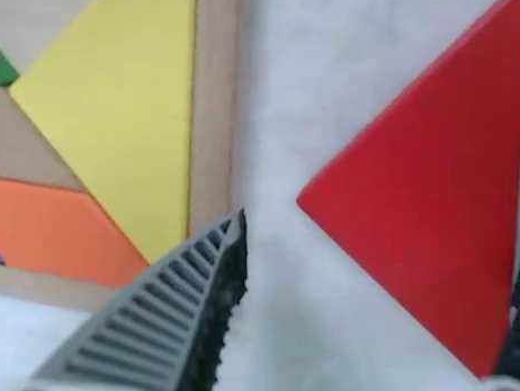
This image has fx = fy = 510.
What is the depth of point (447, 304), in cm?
12.7
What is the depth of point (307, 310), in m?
0.139
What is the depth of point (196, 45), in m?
0.128
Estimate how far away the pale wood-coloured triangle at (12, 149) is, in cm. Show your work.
Real size ≈ 2.1 cm
Opposite edges: (8, 178), (19, 107)
Size in the image = √((19 − 8)² + (178 − 107)²) = 72 px
Distance = focal length × real size / size in the image = 510 × 2.1 / 72 = 14.9 cm
